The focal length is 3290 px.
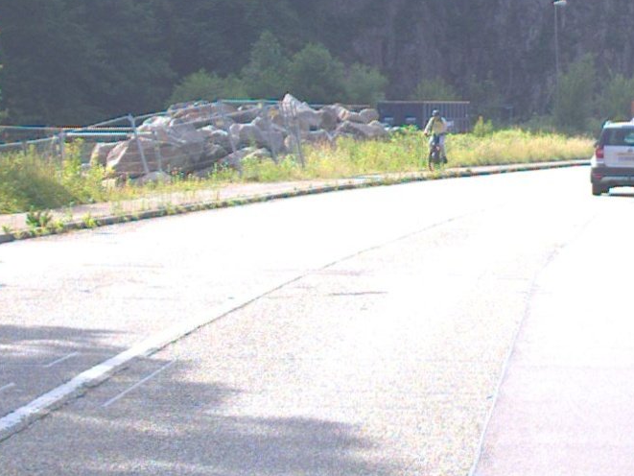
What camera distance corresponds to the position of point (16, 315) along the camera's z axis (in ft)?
81.5

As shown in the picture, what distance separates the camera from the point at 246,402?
17750mm

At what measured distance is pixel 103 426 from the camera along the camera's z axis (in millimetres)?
16437

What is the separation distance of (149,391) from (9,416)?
166 centimetres

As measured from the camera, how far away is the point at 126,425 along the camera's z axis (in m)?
16.5

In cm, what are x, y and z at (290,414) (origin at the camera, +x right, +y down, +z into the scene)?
(-14, 91, 1720)

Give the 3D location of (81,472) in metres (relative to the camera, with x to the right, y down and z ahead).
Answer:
(-1.02, 1.01, 14.33)

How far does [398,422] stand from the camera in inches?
662

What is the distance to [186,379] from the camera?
19182 mm

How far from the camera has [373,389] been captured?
61.8ft

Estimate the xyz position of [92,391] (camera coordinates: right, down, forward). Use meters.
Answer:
(-1.25, 0.85, 18.39)

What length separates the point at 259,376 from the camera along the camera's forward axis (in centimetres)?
1951

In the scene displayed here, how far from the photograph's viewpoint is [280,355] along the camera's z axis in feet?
69.8
